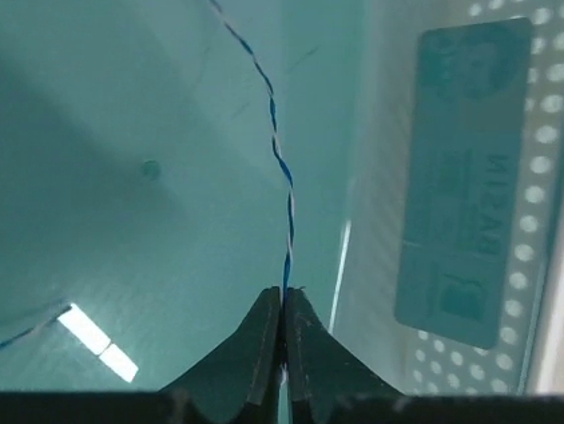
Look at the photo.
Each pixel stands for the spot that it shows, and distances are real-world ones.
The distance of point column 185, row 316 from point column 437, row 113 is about 13.4 centimeters.
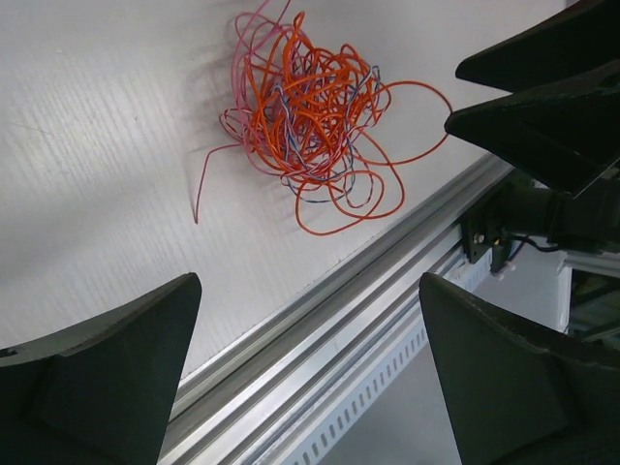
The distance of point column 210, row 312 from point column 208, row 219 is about 6.1 centimeters.
